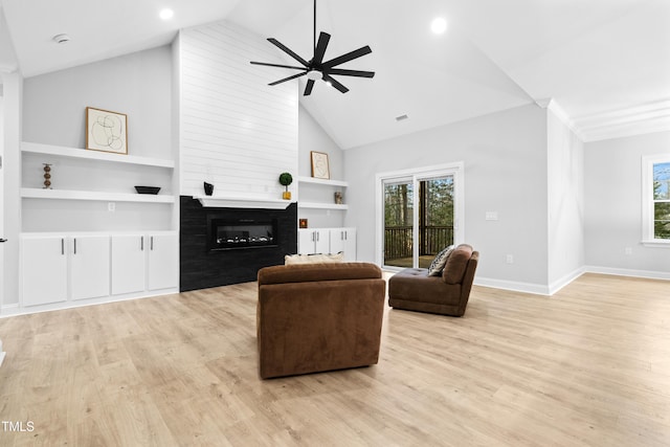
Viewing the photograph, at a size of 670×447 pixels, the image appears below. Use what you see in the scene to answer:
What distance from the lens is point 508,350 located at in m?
2.80

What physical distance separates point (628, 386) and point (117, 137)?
6197mm

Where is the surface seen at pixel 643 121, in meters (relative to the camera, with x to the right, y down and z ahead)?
(5.31, -1.75, 5.70)

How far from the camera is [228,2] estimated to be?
4.79 m

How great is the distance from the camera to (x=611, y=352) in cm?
276

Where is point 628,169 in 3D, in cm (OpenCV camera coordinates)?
(564, -105, 636)

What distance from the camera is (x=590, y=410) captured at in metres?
1.90

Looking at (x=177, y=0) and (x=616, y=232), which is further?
(x=616, y=232)

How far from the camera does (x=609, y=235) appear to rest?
6633mm

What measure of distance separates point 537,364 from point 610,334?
1.30 m

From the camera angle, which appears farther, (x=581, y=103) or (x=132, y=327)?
(x=581, y=103)

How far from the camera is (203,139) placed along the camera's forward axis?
533 cm

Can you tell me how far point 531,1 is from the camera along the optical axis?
3.56 meters

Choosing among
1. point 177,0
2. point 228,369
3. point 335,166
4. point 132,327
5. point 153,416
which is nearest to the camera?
point 153,416

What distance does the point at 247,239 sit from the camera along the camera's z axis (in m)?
5.87

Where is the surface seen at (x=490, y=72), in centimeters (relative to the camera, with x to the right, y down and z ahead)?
(227, -220, 483)

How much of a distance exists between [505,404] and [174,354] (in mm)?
2450

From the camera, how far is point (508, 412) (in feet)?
6.17

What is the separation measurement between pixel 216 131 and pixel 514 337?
200 inches

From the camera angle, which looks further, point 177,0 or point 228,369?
point 177,0

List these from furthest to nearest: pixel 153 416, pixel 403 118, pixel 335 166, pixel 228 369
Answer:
1. pixel 335 166
2. pixel 403 118
3. pixel 228 369
4. pixel 153 416

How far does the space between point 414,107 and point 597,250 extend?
4.82 metres

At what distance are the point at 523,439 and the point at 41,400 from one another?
2.75 meters
